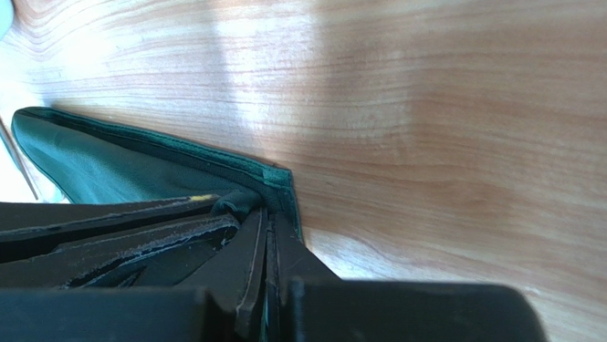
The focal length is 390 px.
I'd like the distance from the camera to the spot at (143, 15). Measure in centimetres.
15.3cm
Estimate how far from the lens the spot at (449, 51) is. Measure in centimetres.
9.0cm
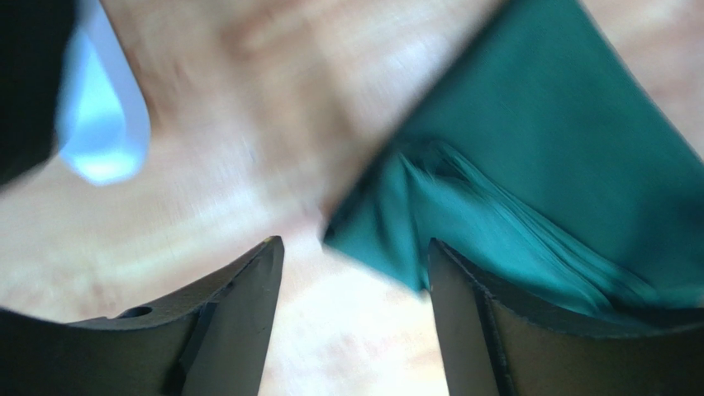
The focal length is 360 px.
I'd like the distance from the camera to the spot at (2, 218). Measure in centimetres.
17.8cm
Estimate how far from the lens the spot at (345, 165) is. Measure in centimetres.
18.6cm
